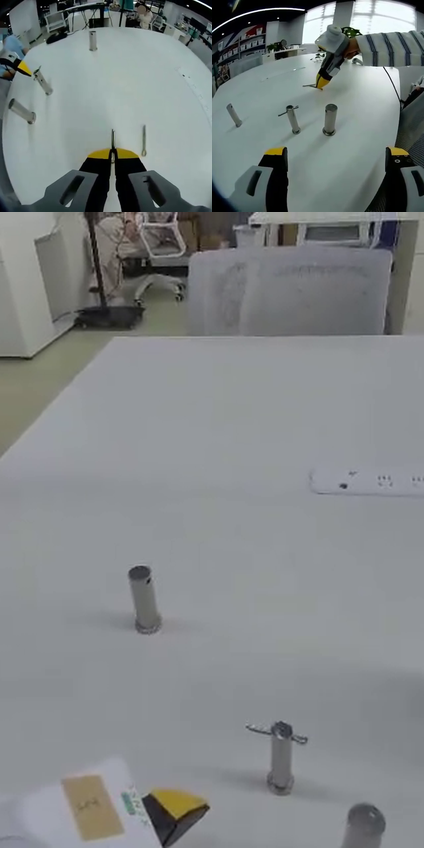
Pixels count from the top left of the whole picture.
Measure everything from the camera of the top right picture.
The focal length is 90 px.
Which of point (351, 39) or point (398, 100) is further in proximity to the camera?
point (398, 100)

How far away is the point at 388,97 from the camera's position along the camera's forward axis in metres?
0.308

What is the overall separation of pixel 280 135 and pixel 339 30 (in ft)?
0.892

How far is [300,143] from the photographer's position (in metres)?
0.168

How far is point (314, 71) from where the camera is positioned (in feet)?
1.630

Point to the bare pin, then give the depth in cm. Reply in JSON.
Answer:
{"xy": [329, 119], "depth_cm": 15.7}

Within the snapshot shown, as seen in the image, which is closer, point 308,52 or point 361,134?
point 361,134

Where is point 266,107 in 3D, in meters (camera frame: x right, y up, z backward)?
(-0.158, -0.004, -0.252)

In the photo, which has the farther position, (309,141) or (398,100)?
(398,100)

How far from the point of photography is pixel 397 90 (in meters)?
0.375

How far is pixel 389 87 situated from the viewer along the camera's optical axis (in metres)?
0.394

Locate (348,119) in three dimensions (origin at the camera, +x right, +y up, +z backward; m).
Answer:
(0.073, -0.033, -0.216)

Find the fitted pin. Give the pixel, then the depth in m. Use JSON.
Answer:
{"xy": [292, 119], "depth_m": 0.163}

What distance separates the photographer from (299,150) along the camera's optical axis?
6.13 inches

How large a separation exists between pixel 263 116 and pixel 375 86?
0.462 meters

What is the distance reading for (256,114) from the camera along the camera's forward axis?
0.753ft

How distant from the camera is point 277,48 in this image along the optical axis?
2.671m

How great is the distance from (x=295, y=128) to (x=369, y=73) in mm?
608

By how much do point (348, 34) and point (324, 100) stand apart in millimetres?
767
